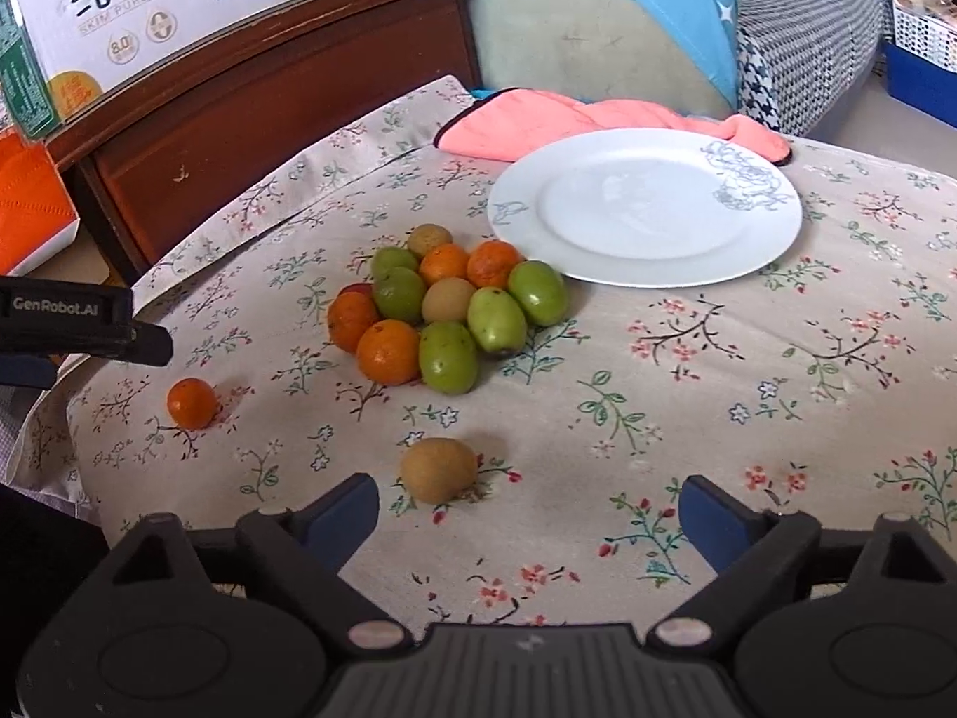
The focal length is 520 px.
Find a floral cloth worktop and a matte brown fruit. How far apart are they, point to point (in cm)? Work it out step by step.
Floral cloth worktop: pixel (782, 392), depth ≈ 21.7 cm
Matte brown fruit: pixel (438, 469), depth ≈ 19.5 cm
Difference in the image plane ≈ 15.2 cm
Depth difference = 21.7 - 19.5 = 2.2 cm
Total distance = √(difference in the image plane² + depth difference²) = √(15.2² + 2.2²) = 15.4 cm
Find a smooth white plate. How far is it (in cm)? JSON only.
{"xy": [649, 206], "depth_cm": 32.6}
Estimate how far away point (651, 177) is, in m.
0.353
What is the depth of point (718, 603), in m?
0.062
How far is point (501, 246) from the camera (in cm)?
27.5
